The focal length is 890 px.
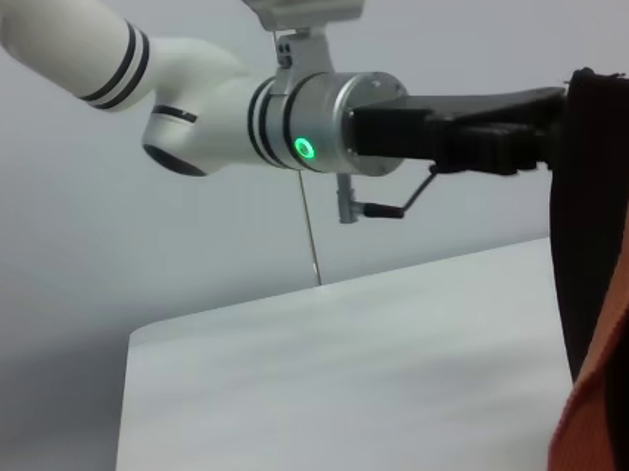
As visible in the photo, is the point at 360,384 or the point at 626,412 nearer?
the point at 626,412

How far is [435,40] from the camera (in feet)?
2.822

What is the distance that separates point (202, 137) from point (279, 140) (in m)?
0.069

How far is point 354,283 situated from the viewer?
84.6 cm

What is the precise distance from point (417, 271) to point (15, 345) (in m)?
0.380

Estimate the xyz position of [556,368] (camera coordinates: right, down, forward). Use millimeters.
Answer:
(150, 83, 566)

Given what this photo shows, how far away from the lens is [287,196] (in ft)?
2.803

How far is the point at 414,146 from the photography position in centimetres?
43.8

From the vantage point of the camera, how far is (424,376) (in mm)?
590

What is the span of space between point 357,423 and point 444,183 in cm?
40.4

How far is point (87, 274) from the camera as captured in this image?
0.821m

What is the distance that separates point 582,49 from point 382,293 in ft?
1.083

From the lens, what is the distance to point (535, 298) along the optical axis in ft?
2.343

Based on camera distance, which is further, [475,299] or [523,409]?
[475,299]

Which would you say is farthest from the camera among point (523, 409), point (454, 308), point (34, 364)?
point (34, 364)

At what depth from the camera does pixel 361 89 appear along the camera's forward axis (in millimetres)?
475

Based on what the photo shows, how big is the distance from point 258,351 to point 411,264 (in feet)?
0.839

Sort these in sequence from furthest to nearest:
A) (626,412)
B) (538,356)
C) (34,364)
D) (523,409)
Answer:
(34,364)
(538,356)
(523,409)
(626,412)

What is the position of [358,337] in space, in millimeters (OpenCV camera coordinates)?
(34, 78, 686)

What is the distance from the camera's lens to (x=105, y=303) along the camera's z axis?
32.67 inches

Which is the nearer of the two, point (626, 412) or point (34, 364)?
point (626, 412)

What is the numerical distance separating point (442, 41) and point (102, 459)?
517mm

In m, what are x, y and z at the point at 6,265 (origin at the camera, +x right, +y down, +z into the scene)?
(-0.278, 0.027, 0.803)
